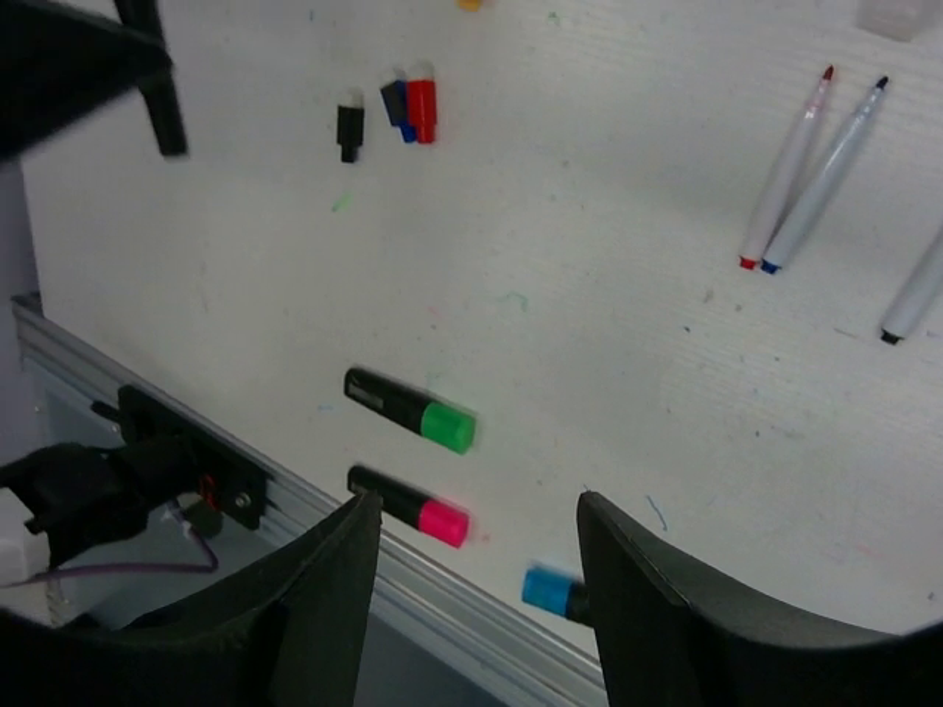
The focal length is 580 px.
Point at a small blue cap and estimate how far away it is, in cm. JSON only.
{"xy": [545, 589], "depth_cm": 38.9}
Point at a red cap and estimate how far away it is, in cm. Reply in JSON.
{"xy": [444, 522], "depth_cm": 41.4}
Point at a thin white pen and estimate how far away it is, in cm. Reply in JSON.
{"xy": [803, 131], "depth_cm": 24.7}
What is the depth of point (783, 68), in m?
0.243
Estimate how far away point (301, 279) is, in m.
0.423
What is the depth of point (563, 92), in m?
0.289
